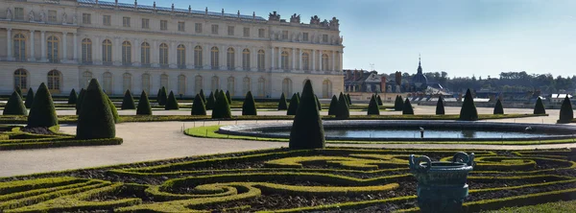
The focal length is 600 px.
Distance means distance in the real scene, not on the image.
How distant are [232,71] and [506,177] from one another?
205 feet

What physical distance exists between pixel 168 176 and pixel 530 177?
6.38 metres

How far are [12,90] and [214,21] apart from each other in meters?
23.4

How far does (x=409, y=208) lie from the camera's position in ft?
26.3

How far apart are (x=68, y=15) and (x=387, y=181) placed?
187 feet

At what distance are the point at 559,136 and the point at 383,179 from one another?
34.6 feet

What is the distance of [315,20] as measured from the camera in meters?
78.8

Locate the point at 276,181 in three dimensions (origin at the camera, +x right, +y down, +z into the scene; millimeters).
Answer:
(-193, 1315, 10484)

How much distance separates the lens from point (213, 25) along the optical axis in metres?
70.3

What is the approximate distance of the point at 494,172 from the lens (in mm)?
11133

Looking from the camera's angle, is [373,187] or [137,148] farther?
[137,148]

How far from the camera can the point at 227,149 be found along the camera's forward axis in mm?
15586

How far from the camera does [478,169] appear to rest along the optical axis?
38.0 ft

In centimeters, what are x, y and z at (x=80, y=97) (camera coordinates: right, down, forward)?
(-1196, -52, 3456)

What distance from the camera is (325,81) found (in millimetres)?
78938

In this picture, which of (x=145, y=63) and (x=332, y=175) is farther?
(x=145, y=63)

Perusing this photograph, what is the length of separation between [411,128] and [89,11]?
45429mm

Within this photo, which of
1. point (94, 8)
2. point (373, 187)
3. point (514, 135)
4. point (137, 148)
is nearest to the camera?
point (373, 187)

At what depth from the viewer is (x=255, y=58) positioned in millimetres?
73812

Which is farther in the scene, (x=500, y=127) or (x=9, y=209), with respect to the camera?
(x=500, y=127)

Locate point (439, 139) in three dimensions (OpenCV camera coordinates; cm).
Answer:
(455, 100, 1809)

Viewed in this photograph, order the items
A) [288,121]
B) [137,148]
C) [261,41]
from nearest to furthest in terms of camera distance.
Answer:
[137,148] < [288,121] < [261,41]

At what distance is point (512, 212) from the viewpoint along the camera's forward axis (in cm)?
802
